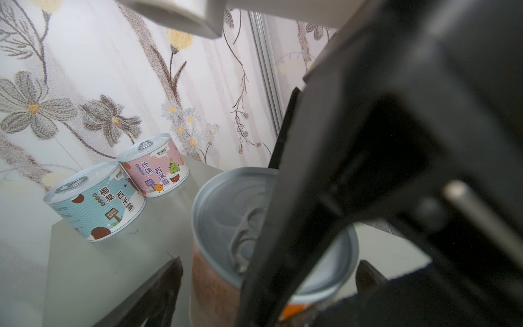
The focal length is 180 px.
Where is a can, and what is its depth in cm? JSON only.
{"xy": [99, 200], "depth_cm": 20.4}
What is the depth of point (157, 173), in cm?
25.4
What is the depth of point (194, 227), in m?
0.068
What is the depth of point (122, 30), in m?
0.389
